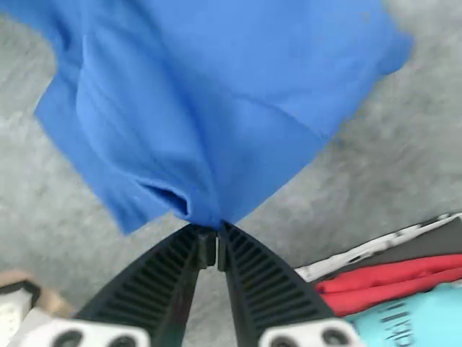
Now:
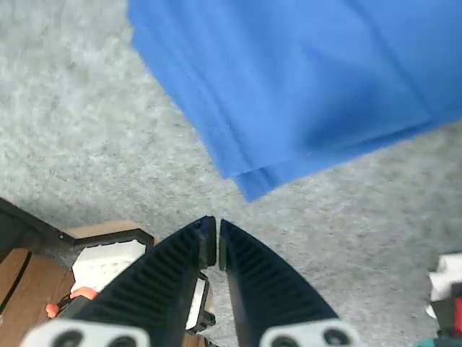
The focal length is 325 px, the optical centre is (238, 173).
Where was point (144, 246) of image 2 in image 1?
[31, 294]
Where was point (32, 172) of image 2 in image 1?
out of view
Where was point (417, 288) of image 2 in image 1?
hidden
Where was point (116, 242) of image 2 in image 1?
[3, 293]
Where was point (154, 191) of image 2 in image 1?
[44, 237]
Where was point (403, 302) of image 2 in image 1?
hidden
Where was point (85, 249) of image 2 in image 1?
out of view
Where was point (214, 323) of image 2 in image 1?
out of view
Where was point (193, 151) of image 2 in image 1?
[79, 197]
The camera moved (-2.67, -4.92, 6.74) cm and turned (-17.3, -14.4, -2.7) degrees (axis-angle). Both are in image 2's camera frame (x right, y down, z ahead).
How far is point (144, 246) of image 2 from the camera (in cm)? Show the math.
In image 1: (31, 294)
Lens distortion: small
Without the rotation = (31, 294) rotated by (17.3, 14.4, 2.7) degrees = (137, 177)
Parallax in y = 177 − 246 = -69 px
Pixels from centre = 177 − 173 = 4 px
Depth = (focal length × move down − pixels from centre × move ahead) ÷ parallax = (325 × (-4.92) − 4 × 6.74) ÷ (-69) = (-1599 − 26.96) ÷ (-69) = -1625.96 ÷ (-69) = 23.6 cm
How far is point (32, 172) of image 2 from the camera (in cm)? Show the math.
In image 1: out of view, so can't triangulate
Estimated depth ≈ 21.3 cm
